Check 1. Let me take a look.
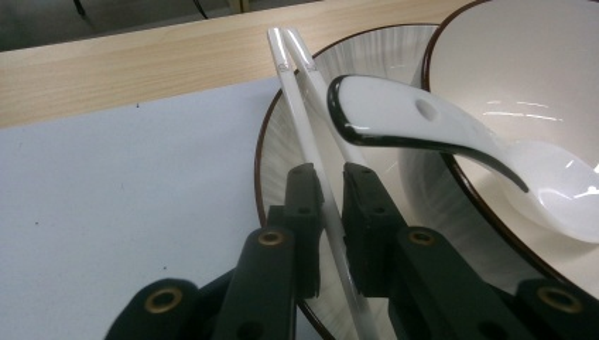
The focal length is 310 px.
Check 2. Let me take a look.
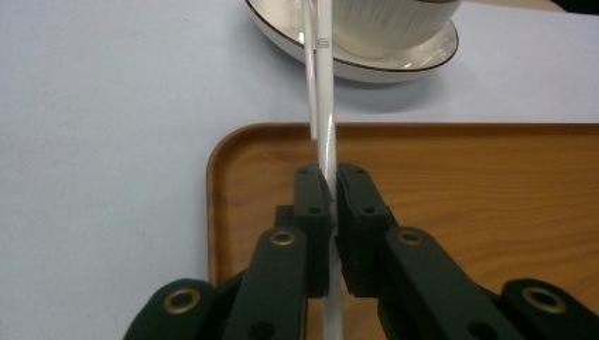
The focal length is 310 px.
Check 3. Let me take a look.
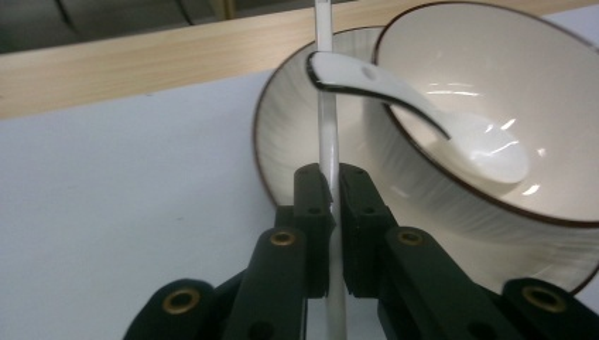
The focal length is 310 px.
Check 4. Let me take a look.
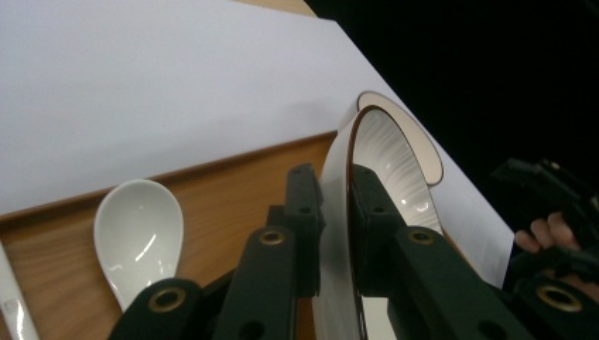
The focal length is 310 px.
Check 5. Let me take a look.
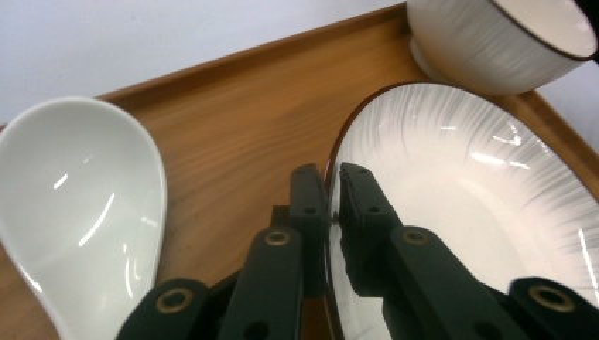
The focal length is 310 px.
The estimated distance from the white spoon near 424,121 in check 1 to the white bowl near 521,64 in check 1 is 8.3cm.
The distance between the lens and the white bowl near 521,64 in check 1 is 11.5cm.
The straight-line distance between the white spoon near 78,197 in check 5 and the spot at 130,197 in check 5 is 1.3cm.
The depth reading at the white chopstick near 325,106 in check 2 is 10.2cm.
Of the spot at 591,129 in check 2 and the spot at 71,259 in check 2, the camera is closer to the spot at 71,259 in check 2.
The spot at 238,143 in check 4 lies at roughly 26.3cm from the camera.
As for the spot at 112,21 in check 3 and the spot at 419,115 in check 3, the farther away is the spot at 112,21 in check 3.
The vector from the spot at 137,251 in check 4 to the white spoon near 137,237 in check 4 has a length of 0.7cm.
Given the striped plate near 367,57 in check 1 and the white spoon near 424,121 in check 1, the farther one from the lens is the striped plate.
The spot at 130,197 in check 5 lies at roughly 9.4cm from the camera.
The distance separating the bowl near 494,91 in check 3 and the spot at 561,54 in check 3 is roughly 2.9cm.
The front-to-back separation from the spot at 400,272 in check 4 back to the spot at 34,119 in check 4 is 11.2cm.
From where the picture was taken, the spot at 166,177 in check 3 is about 16.8cm away.
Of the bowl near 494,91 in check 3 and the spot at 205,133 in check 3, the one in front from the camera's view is the bowl near 494,91 in check 3.
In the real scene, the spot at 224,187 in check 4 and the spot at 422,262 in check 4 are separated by 18.0cm, point to point.
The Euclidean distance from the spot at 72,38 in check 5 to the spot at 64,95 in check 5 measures 2.8cm.
